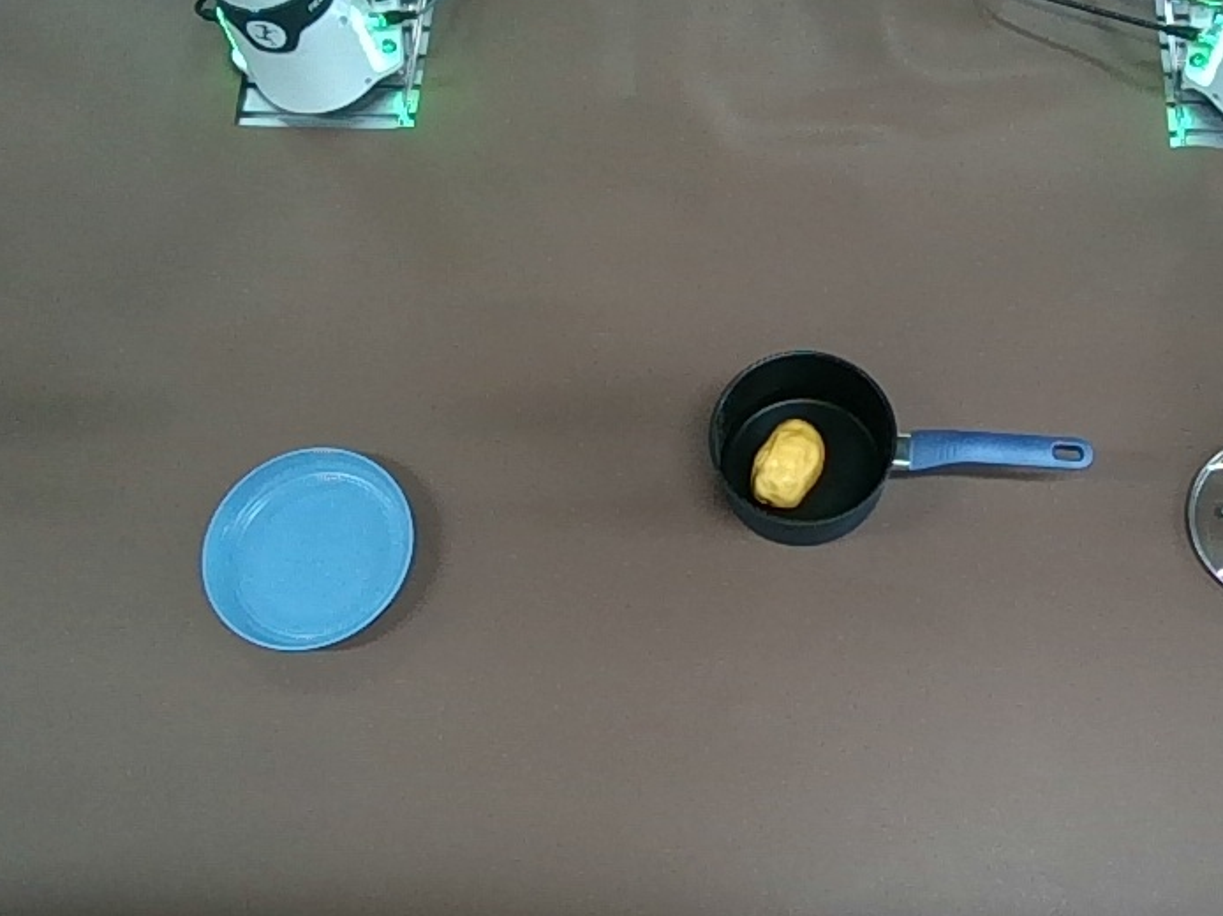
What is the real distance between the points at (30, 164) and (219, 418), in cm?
39.0
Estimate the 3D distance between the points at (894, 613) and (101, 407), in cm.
81.3
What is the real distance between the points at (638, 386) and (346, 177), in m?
0.406
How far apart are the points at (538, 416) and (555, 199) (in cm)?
25.3
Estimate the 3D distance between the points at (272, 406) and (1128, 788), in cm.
90.3
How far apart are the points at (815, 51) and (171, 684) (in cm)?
92.3
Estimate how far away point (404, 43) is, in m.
1.277
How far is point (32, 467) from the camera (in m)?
1.127
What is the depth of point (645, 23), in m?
1.282
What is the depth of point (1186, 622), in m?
1.079
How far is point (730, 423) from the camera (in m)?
1.117
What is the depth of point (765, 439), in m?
1.107
